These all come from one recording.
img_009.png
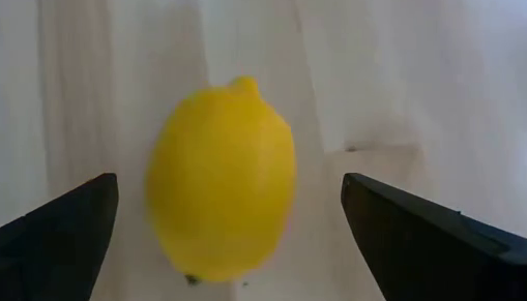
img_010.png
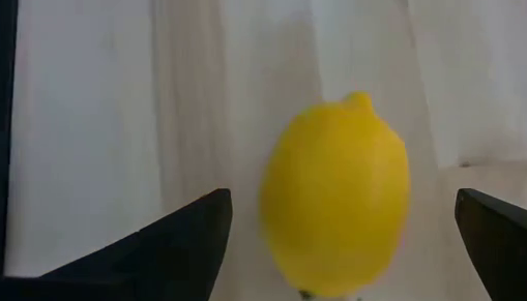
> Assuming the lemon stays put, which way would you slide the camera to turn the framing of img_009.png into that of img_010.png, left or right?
Left.
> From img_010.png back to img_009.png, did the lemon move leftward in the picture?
Yes.
